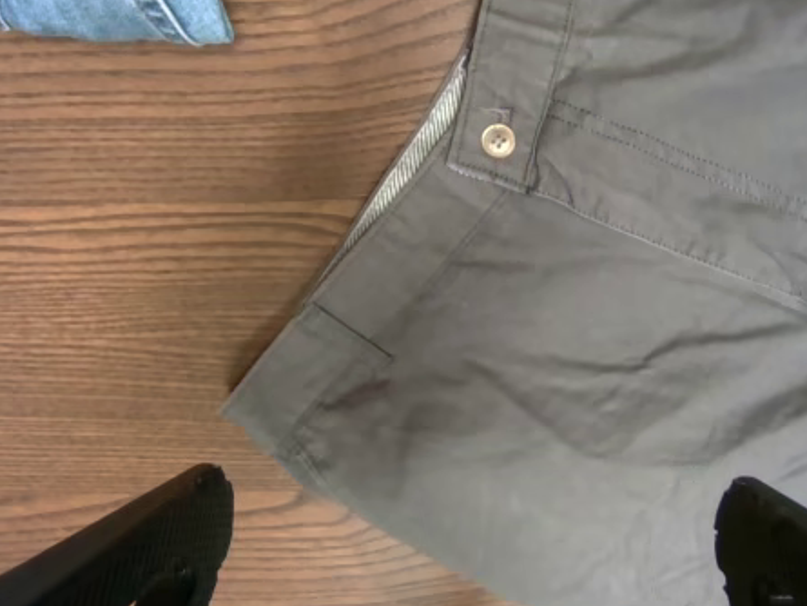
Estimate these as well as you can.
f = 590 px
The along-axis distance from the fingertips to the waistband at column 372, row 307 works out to 194 mm.
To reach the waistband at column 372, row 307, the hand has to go left.
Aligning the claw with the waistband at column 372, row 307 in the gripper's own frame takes 54 mm left and 68 mm down.
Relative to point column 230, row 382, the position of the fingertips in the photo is lower.
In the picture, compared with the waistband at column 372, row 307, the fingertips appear lower.
